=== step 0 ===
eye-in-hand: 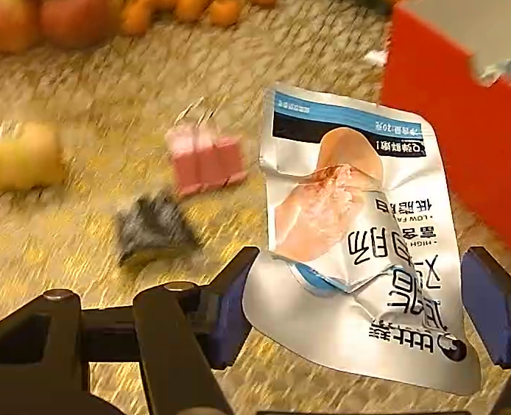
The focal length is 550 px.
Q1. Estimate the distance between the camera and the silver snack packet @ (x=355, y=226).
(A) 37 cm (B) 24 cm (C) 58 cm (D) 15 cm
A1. D

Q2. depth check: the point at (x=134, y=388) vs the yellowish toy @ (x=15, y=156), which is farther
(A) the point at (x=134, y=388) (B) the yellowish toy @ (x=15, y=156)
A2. B

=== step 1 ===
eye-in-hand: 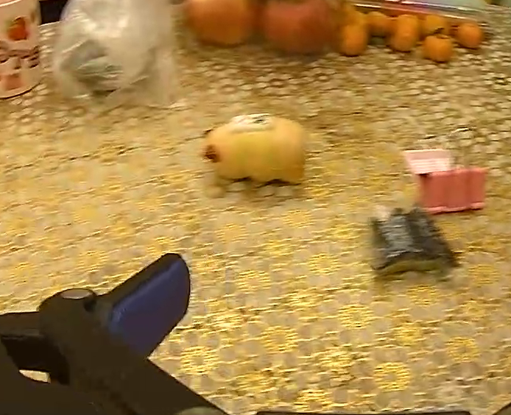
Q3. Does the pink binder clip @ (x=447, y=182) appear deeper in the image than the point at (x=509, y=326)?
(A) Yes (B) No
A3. A

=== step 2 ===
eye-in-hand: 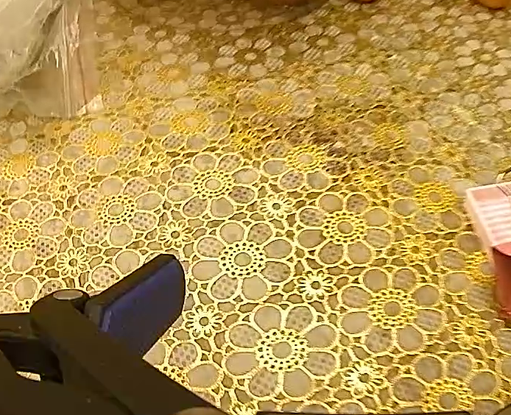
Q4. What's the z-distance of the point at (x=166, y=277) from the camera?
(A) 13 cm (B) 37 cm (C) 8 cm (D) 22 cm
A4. A

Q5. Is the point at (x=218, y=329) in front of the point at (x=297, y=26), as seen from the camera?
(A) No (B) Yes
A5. B

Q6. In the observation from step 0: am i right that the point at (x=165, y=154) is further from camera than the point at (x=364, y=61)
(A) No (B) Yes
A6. A

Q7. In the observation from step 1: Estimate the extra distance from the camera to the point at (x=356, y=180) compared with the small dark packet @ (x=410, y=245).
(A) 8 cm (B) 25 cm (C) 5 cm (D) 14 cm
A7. A

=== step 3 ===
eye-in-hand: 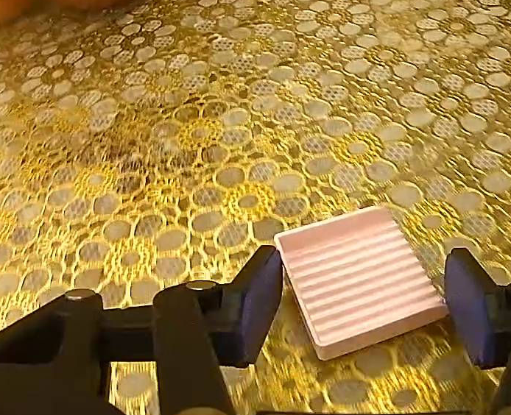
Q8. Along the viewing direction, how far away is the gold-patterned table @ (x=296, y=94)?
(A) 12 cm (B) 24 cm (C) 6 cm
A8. B

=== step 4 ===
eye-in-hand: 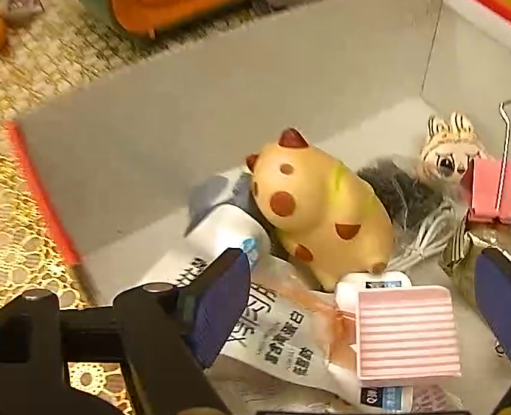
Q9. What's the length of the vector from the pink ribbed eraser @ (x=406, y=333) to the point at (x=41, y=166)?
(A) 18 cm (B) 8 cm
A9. A

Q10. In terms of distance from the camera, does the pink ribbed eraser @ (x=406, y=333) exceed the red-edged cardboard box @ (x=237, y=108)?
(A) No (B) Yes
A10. A

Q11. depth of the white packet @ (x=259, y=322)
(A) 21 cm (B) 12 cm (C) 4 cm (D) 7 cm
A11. A

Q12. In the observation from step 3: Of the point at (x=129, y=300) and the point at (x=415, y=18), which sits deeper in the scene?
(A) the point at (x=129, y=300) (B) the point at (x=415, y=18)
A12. B

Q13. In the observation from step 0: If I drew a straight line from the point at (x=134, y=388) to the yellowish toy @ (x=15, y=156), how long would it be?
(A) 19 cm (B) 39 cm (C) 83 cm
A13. A

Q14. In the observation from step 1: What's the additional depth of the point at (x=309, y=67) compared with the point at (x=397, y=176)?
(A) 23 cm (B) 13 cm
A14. B

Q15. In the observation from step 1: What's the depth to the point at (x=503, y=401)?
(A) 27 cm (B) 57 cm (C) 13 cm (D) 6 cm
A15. A

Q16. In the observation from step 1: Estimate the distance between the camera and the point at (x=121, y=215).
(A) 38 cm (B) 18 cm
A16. A

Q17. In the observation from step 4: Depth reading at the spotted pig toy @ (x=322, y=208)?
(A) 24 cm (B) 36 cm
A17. A

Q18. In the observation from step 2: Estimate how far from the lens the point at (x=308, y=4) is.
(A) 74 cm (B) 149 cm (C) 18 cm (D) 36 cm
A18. D

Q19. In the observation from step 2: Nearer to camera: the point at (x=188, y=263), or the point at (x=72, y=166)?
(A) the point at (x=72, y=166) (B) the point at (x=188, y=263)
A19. B

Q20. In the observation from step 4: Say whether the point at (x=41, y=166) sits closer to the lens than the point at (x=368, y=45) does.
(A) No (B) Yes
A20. B

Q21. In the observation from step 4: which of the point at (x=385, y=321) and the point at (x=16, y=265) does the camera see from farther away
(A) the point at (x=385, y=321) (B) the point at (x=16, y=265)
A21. B

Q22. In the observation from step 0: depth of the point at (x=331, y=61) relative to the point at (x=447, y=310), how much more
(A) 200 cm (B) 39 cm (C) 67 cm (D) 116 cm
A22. B

